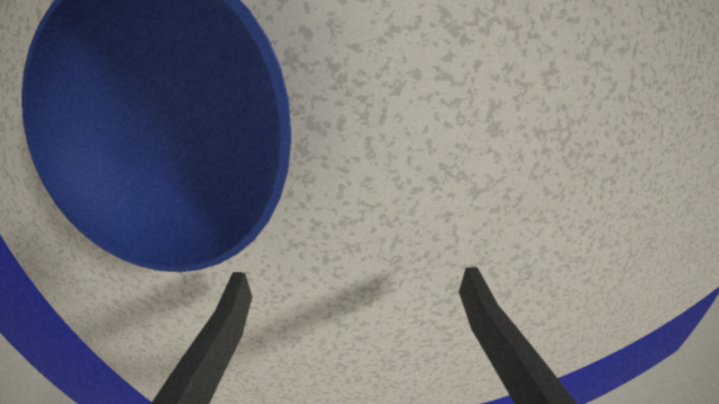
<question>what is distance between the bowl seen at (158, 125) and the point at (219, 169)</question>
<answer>The segment joining the bowl seen at (158, 125) and the point at (219, 169) has a length of 3.3 cm.</answer>
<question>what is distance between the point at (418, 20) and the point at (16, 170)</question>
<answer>The segment joining the point at (418, 20) and the point at (16, 170) has a length of 23.6 cm.</answer>
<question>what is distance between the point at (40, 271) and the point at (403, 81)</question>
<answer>The segment joining the point at (40, 271) and the point at (403, 81) has a length of 28.5 cm.</answer>
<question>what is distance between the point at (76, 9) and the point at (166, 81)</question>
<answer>The segment joining the point at (76, 9) and the point at (166, 81) has a length of 4.8 cm.</answer>
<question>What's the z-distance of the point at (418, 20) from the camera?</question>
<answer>The point at (418, 20) has a depth from the camera of 10.2 cm.</answer>
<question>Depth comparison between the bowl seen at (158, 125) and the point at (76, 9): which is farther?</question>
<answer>Between the bowl seen at (158, 125) and the point at (76, 9), the greater distance from the camera belongs to the bowl seen at (158, 125).</answer>
